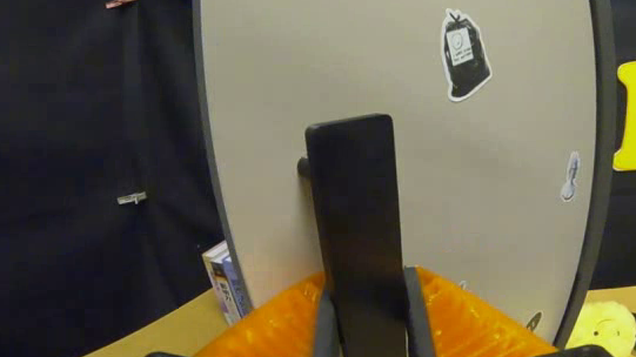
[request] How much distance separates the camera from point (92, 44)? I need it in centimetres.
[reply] 86.3 centimetres
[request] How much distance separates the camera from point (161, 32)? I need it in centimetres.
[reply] 91.5 centimetres
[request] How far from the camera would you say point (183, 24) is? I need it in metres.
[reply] 0.891 metres
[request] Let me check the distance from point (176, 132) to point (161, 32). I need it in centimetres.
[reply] 31.4 centimetres
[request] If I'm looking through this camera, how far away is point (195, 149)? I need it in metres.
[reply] 1.011 metres
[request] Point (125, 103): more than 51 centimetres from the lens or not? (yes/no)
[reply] yes
